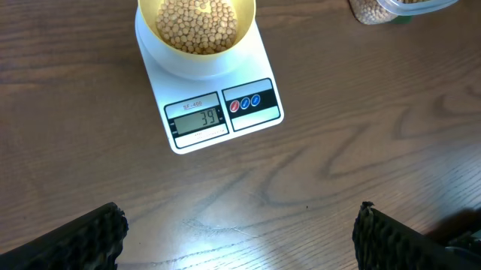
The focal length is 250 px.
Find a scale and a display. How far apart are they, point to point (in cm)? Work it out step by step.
Scale: at (216, 109), depth ≈ 30.6 cm
Display: at (203, 119), depth ≈ 30.3 cm
Difference across the image ≈ 2.0 cm
Depth difference = 30.6 − 30.3 = 0.3 cm
Distance = √(difference across the image² + depth difference²) = √(2.0² + 0.3²) = 2.0 cm
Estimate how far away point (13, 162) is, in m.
0.27
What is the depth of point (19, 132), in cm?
27.7
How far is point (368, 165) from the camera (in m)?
0.36
